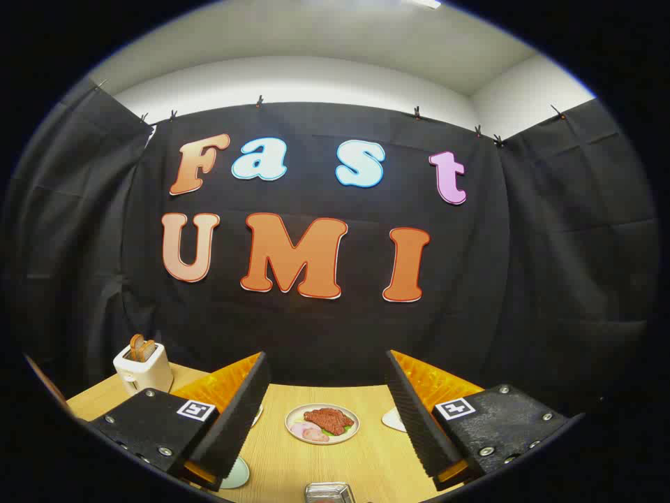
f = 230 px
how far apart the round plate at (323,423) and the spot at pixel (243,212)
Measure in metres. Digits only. 0.853
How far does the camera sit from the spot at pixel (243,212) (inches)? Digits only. 31.8
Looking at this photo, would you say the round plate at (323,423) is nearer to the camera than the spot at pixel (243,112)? yes
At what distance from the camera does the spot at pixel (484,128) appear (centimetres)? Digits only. 116.3
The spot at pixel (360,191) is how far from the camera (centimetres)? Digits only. 84.1
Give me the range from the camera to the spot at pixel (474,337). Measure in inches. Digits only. 32.9
